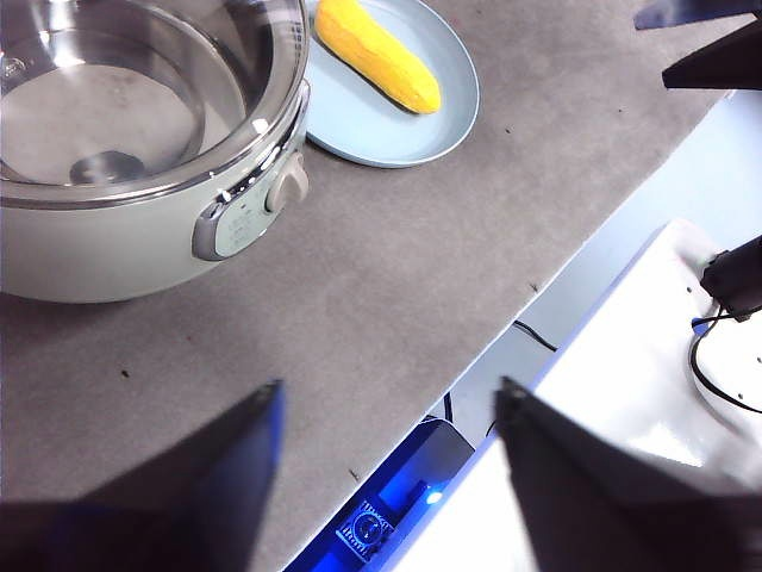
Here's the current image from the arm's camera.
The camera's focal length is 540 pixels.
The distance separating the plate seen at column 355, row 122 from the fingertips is 362 millimeters.
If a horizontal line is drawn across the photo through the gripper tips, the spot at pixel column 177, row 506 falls below it.
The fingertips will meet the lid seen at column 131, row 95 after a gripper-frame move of 178 millimeters left, 64 millimeters up and 281 millimeters forward.
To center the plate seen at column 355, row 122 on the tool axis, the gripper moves 29 millimeters left and 42 millimeters up.
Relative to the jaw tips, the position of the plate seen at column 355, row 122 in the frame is higher.
